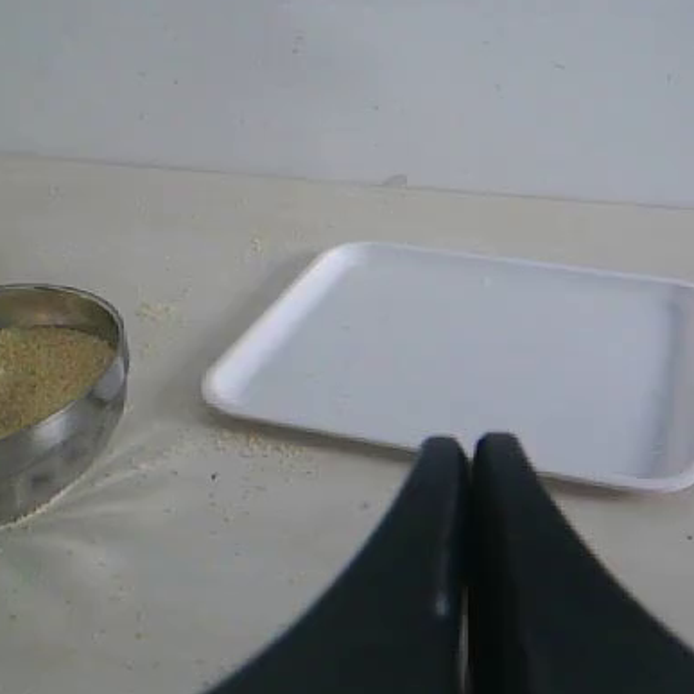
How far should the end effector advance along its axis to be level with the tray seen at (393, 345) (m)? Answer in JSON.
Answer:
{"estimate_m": 0.371}
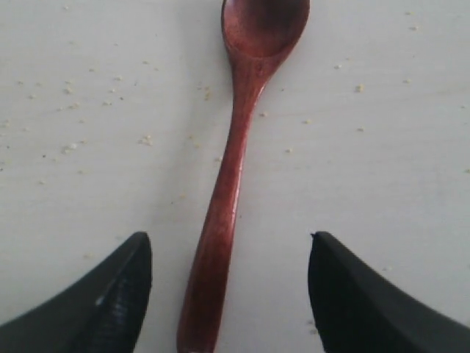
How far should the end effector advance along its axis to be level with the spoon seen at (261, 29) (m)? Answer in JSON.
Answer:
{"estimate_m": 0.091}
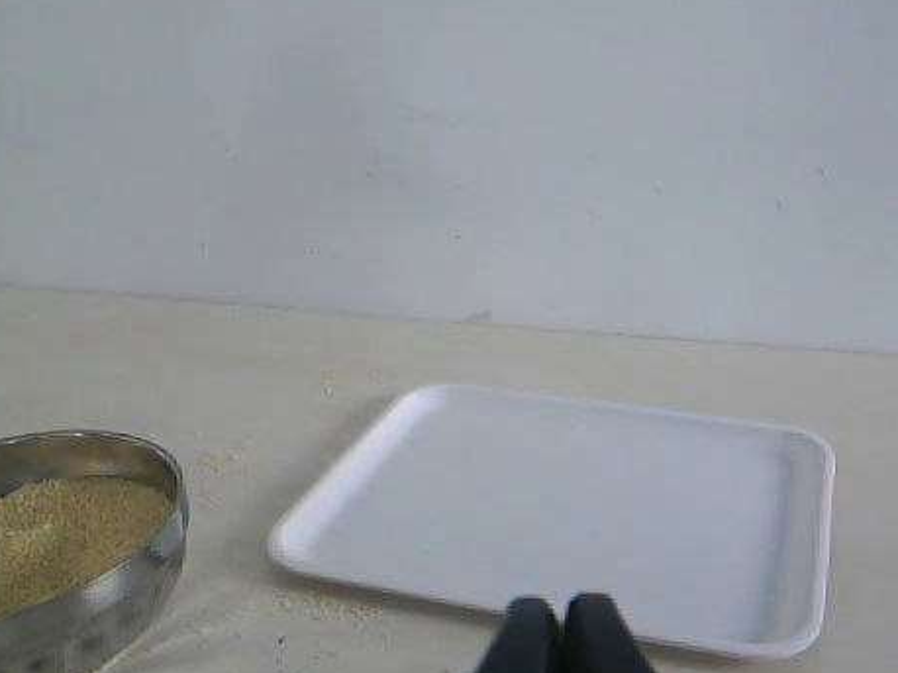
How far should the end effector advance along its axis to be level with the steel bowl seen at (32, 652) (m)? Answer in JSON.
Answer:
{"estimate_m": 0.202}
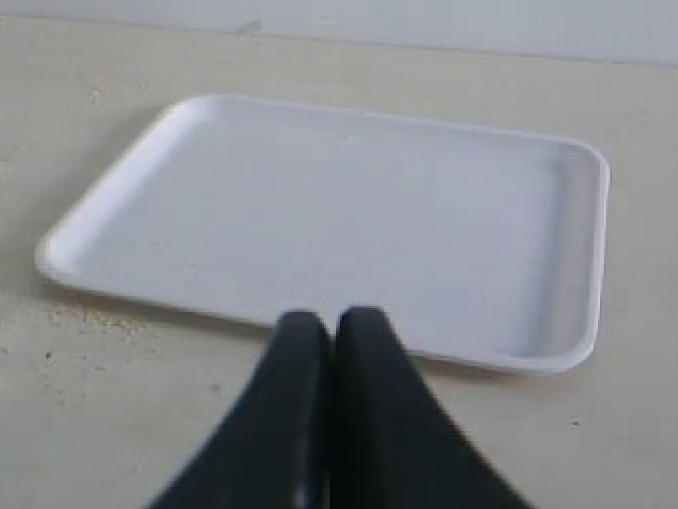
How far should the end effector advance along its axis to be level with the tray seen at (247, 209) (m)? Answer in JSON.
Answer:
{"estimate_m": 0.371}
